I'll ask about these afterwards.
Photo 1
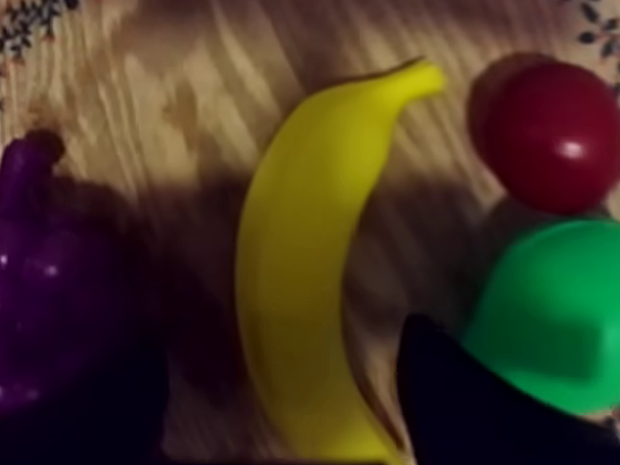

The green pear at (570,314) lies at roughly 13.0 cm from the camera.
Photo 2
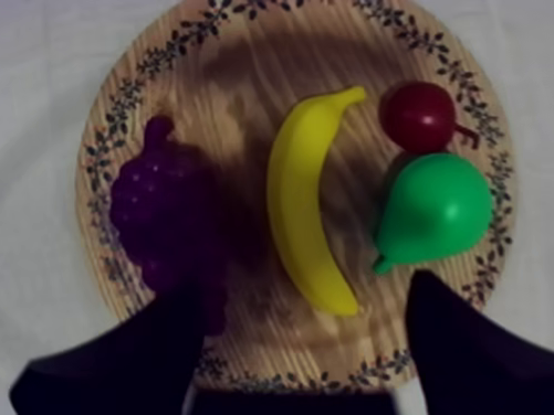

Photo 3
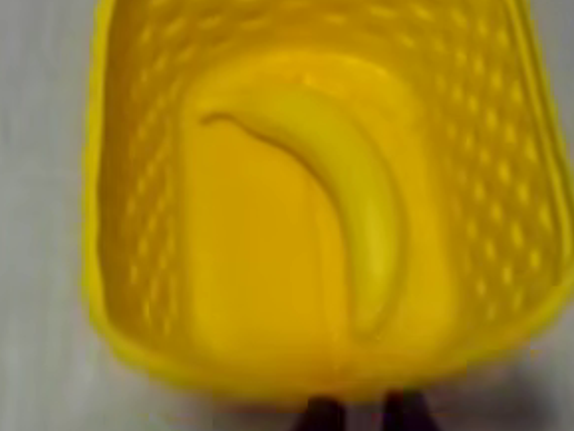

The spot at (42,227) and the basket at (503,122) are 22.9 cm apart.
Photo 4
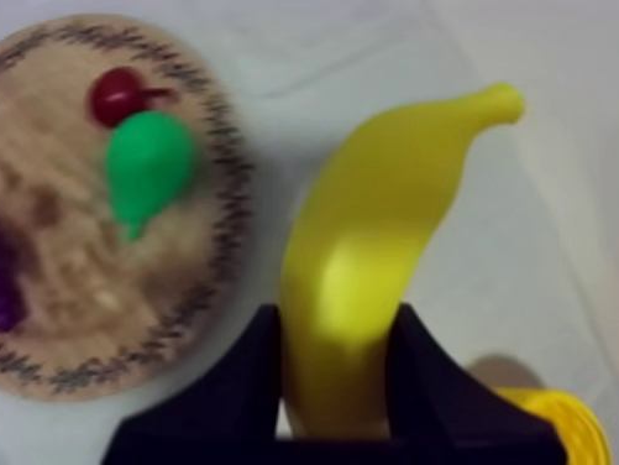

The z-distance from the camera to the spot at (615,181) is 37.4 cm.
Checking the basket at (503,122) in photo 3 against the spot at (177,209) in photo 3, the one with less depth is the basket at (503,122) in photo 3.
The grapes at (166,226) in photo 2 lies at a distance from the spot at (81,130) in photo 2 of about 10.1 cm.
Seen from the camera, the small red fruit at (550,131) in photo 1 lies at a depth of 13.0 cm.
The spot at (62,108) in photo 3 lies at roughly 40.6 cm from the camera.
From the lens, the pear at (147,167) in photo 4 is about 30.2 cm away.
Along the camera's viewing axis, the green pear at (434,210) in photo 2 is 23.4 cm out.
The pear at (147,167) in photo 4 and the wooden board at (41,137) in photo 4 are 11.8 cm apart.
